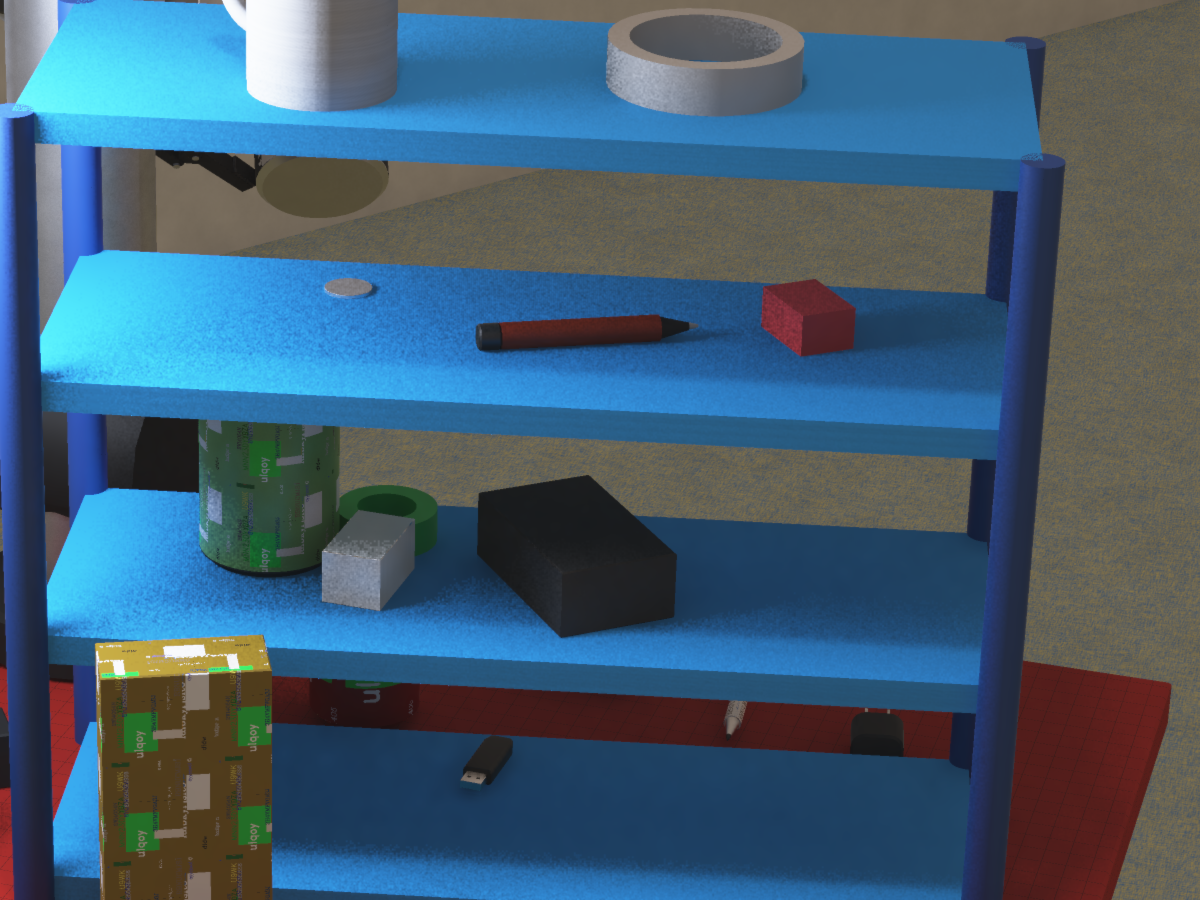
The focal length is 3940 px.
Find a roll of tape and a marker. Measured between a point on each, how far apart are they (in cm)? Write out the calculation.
Roll of tape: at (704, 88), depth ≈ 190.9 cm
Marker: at (577, 332), depth ≈ 200.2 cm
Gap in the image plane ≈ 13.1 cm
Depth gap = 200.2 - 190.9 = 9.3 cm
Straight-line distance = √(gap in the image plane² + depth gap²) = √(13.1² + 9.3²) = 16.1 cm
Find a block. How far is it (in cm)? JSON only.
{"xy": [808, 317], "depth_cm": 199.9}
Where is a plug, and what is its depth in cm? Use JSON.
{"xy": [486, 762], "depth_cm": 216.7}
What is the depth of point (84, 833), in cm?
210.0
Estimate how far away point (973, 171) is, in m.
1.88
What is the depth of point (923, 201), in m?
5.64
